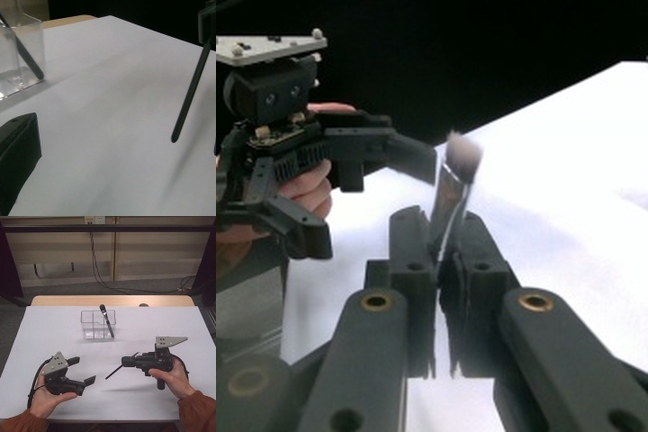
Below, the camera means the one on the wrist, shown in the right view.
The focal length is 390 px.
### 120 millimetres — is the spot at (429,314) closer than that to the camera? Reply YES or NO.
YES.

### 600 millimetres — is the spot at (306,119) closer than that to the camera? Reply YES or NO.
YES.

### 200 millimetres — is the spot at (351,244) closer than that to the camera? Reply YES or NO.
NO.

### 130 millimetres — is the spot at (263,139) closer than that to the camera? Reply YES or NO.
NO.

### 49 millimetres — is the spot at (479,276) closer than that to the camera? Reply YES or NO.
NO.

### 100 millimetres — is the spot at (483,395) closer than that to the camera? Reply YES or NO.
NO.

